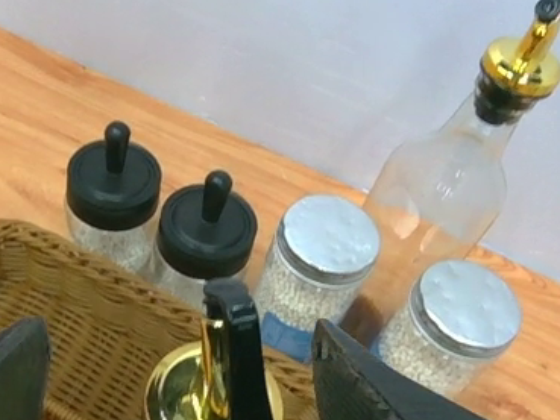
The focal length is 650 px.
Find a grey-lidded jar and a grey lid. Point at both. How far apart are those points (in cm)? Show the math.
Grey-lidded jar: at (324, 253), depth ≈ 35.5 cm
Grey lid: at (466, 311), depth ≈ 34.4 cm
Difference across the image ≈ 8.0 cm
Depth difference = 35.5 - 34.4 = 1.1 cm
Total distance = sqrt(difference across the image^2 + depth difference^2) = sqrt(8.0^2 + 1.1^2) = 8.1 cm
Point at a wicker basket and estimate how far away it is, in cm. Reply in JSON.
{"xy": [14, 273], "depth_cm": 46.6}
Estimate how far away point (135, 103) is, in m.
0.626
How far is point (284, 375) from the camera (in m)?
0.409
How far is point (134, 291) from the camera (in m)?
0.431
